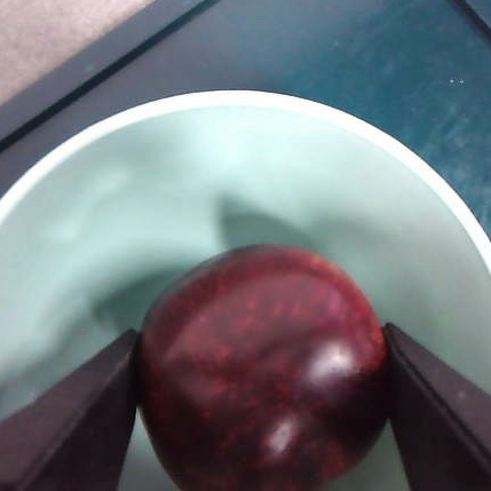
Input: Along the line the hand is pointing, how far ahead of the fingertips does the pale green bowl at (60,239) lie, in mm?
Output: 15 mm.
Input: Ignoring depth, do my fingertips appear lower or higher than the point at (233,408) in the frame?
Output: Higher.
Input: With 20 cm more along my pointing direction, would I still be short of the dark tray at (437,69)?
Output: No.
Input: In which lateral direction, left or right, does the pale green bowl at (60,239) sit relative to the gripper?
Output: Left.
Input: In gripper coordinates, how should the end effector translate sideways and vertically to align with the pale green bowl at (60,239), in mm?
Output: Left by 52 mm, up by 20 mm.
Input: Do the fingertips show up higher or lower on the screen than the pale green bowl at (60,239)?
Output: Lower.
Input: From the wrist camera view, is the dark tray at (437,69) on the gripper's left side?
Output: No.
